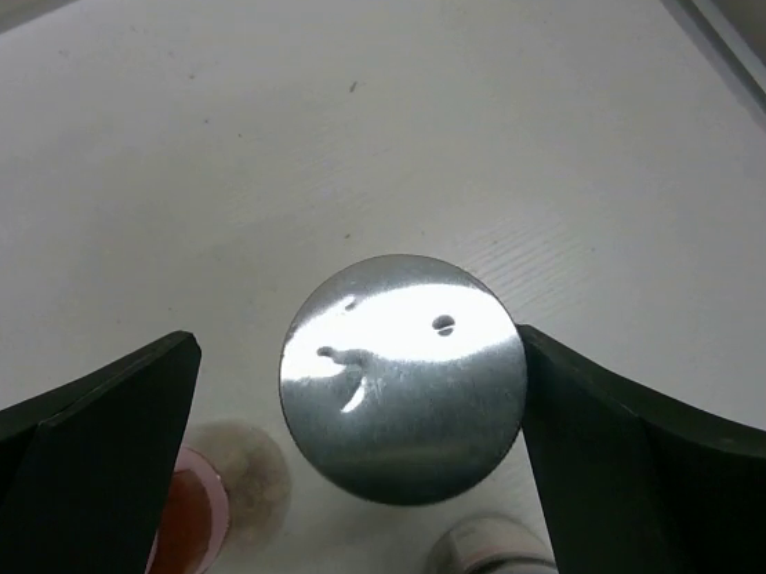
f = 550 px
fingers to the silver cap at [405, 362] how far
Approximately 0.030 metres.
